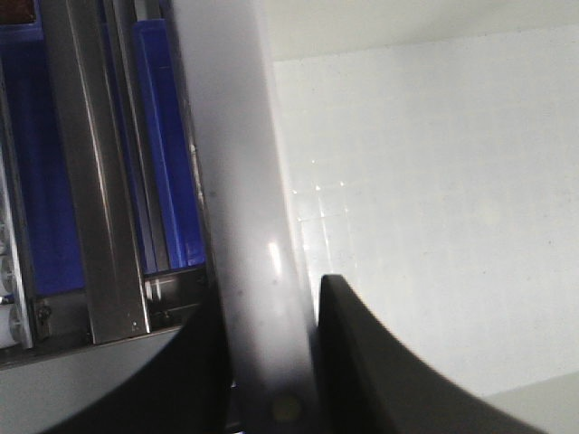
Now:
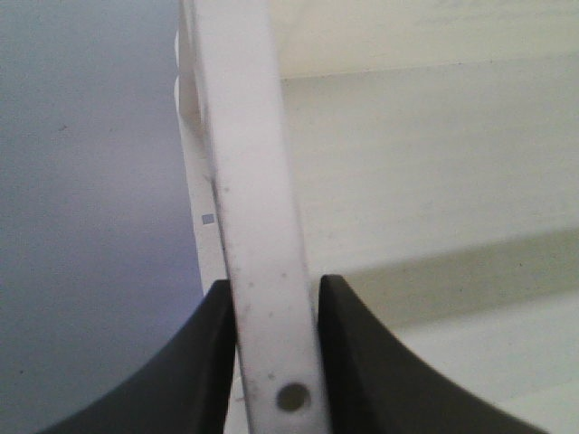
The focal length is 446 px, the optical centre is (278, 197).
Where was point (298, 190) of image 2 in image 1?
[305, 175]
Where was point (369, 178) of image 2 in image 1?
[380, 162]
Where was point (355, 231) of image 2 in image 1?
[364, 219]
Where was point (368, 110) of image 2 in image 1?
[381, 90]
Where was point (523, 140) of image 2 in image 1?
[545, 122]
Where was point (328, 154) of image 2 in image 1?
[338, 137]
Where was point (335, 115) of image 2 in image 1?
[345, 95]
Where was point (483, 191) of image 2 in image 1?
[501, 176]
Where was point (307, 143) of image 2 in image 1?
[315, 125]
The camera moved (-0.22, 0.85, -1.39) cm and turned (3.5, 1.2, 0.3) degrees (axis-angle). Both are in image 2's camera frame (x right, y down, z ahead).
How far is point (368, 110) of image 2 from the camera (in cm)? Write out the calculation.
Match in image 1: (381, 90)
Lens distortion: small
Without the rotation = (381, 90) rotated by (-3.5, -1.2, -0.3) degrees = (369, 118)
Disparity in y = 118 - 110 = 8 px, too small to triangulate
Depth by eye ≈ 32.9 cm
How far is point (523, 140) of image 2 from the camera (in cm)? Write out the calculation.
Match in image 1: (545, 122)
Lens distortion: small
Without the rotation = (545, 122) rotated by (-3.5, -1.2, -0.3) degrees = (530, 149)
Disparity in y = 149 - 140 = 9 px, too small to triangulate
Depth by eye ≈ 34.9 cm
